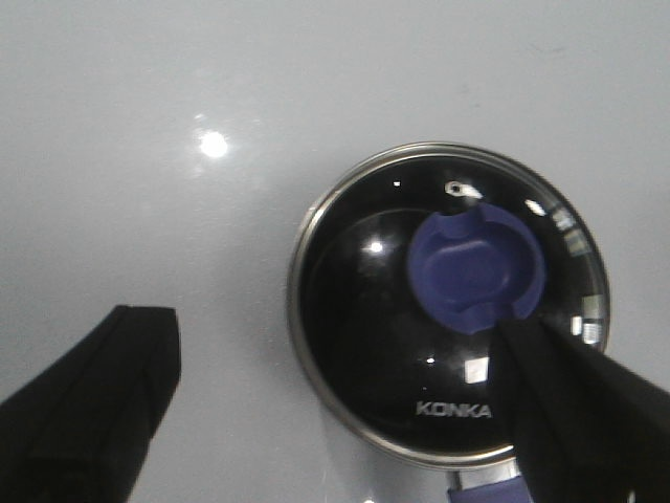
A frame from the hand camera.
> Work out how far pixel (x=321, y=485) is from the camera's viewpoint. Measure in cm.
32.4
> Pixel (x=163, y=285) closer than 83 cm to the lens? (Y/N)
Y.
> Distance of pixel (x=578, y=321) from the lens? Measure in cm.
27.3
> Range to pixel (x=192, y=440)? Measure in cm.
32.7
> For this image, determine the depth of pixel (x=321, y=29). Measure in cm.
42.9
